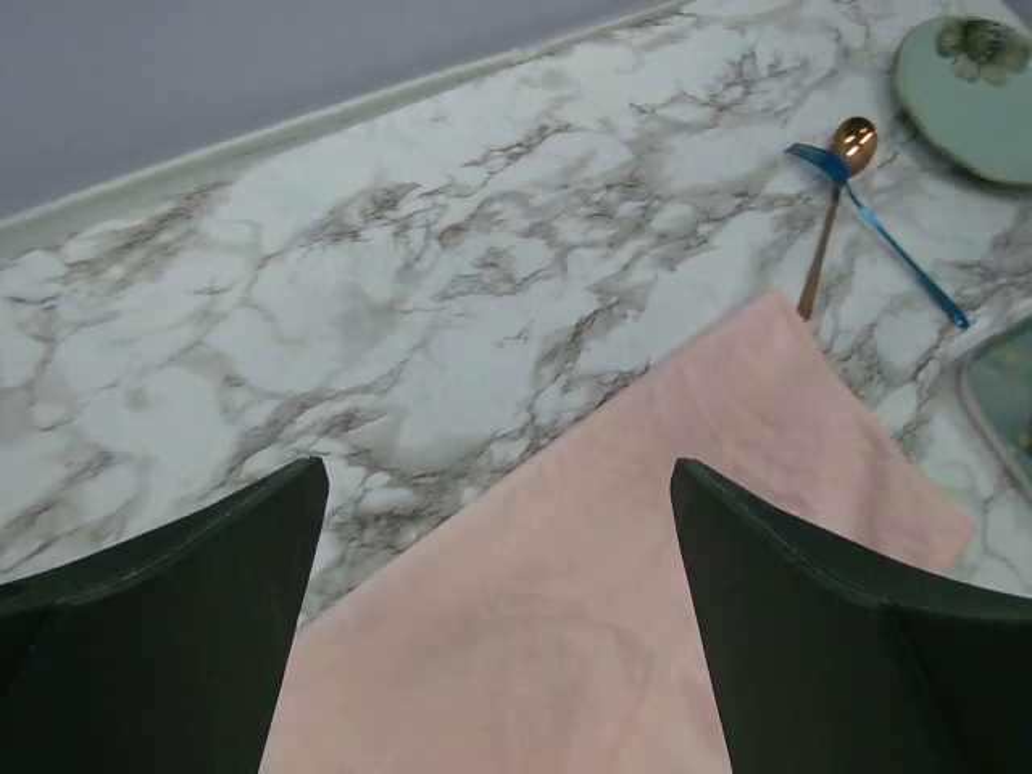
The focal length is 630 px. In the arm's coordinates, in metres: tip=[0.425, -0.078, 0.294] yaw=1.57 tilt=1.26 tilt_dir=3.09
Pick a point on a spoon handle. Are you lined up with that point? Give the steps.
Spoon handle: at (808, 297)
Where the gripper would land, going straight down: (455, 582)
Offset right in the picture: about 0.275 m
Offset up in the picture: about 0.220 m
Picture right, in the arm's axes = (cos(yaw), sin(yaw)) = (cos(1.57), sin(1.57)) = (0.001, 1.000)
Picture up, in the arm's axes = (-sin(yaw), cos(yaw)) = (-1.000, 0.001)
Move = offset right * picture right + offset up * picture up = 0.275 * (0.001, 1.000) + 0.220 * (-1.000, 0.001) = (-0.220, 0.275) m
New position = tip + move = (0.425, -0.078) + (-0.220, 0.275) = (0.205, 0.197) m
Distance to move = sqrt((-0.220)^2 + 0.275^2) = 0.352 m
Lined up (within 0.02 m)? 0.352 >= 0.02, so no
